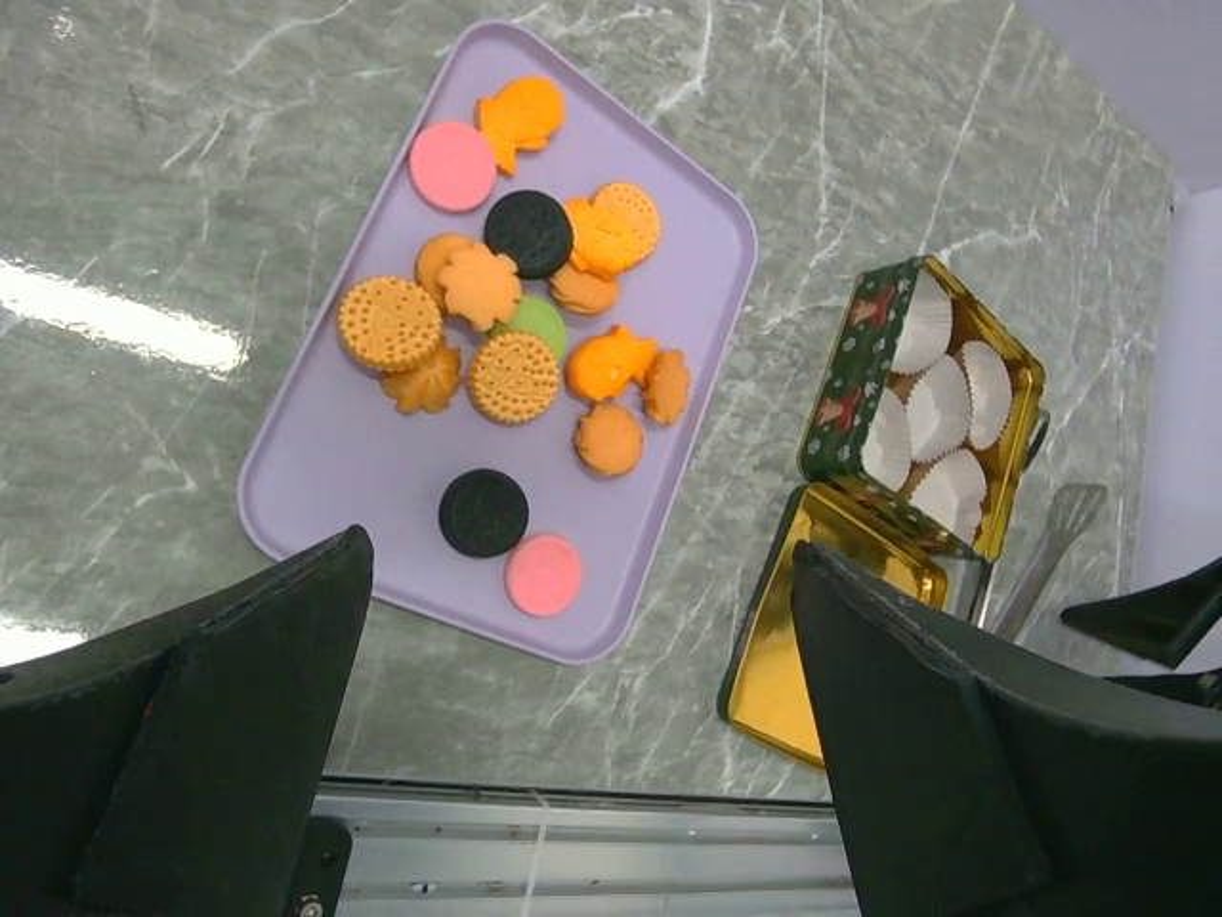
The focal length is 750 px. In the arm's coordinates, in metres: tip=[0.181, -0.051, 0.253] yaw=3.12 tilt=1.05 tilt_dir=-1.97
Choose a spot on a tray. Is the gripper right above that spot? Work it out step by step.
Tray: pixel (308, 469)
Going straight down, the gripper lands at: (326, 522)
Offset right in the picture ≈ -0.009 m
Offset up in the picture ≈ 0.025 m
Picture right, in the arm's axes = (cos(yaw), sin(yaw)) = (cos(3.12), sin(3.12)) = (-1.000, 0.022)
Picture up, in the arm's axes = (-sin(yaw), cos(yaw)) = (-0.022, -1.000)
Move = offset right × picture right + offset up × picture up = -0.009 × (-1.000, 0.022) + 0.025 × (-0.022, -1.000) = (0.008, -0.025) m
Target = tip + move = (0.181, -0.051) + (0.008, -0.025) = (0.189, -0.076) m
Distance to move = √(0.008² + (-0.025)²) = 0.026 m
Lined up (within 0.02 m)? 0.026 ≥ 0.02, so no
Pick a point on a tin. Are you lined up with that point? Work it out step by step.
Tin: pixel (841, 383)
Going straight down, the gripper lands at: (326, 522)
Offset right in the picture ≈ 0.330 m
Offset up in the picture ≈ 0.095 m
Picture right, in the arm's axes = (cos(yaw), sin(yaw)) = (cos(3.12), sin(3.12)) = (-1.000, 0.022)
Picture up, in the arm's axes = (-sin(yaw), cos(yaw)) = (-0.022, -1.000)
Move = offset right × picture right + offset up × picture up = 0.330 × (-1.000, 0.022) + 0.095 × (-0.022, -1.000) = (-0.332, -0.088) m
Target = tip + move = (0.181, -0.051) + (-0.332, -0.088) = (-0.151, -0.139) m
Distance to move = √((-0.332)² + (-0.088)²) = 0.343 m
Lined up (within 0.02 m)? 0.343 ≥ 0.02, so no
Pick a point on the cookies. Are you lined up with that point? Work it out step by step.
Cookies: pixel (392, 321)
Going straight down, the gripper lands at: (326, 522)
Offset right in the picture ≈ 0.023 m
Offset up in the picture ≈ 0.096 m
Picture right, in the arm's axes = (cos(yaw), sin(yaw)) = (cos(3.12), sin(3.12)) = (-1.000, 0.022)
Picture up, in the arm's axes = (-sin(yaw), cos(yaw)) = (-0.022, -1.000)
Move = offset right × picture right + offset up × picture up = 0.023 × (-1.000, 0.022) + 0.096 × (-0.022, -1.000) = (-0.025, -0.095) m
Target = tip + move = (0.181, -0.051) + (-0.025, -0.095) = (0.156, -0.146) m
Distance to move = √((-0.025)² + (-0.095)²) = 0.098 m
Lined up (within 0.02 m)? 0.098 ≥ 0.02, so no
